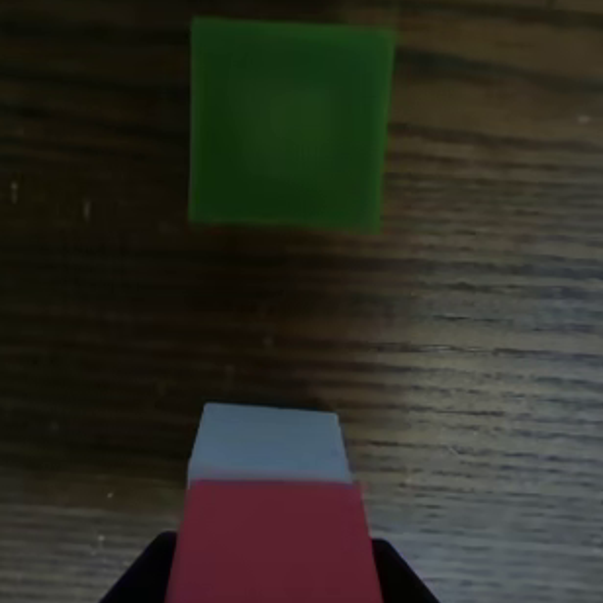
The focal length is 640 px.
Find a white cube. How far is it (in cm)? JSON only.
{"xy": [269, 443], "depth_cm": 10.7}
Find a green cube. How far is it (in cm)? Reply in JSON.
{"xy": [292, 122], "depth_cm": 8.1}
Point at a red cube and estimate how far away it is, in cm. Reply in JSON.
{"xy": [277, 556], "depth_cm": 7.9}
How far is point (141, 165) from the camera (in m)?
0.110
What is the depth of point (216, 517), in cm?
8.5
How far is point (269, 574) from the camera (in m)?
0.076
